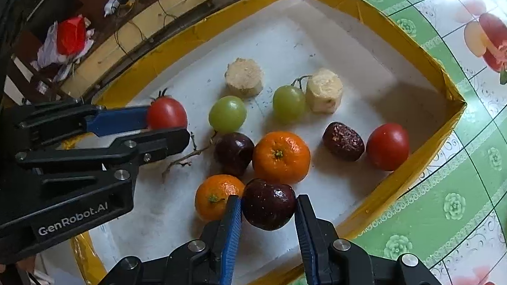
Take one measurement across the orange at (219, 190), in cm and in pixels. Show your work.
Actual span ≈ 3.3 cm
Edge pixels: (197, 215), (233, 176)
Apparent span = √((233 − 197)² + (215 − 176)²) = 53 px
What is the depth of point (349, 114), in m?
0.161
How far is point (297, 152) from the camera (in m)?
0.132
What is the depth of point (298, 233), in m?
0.102
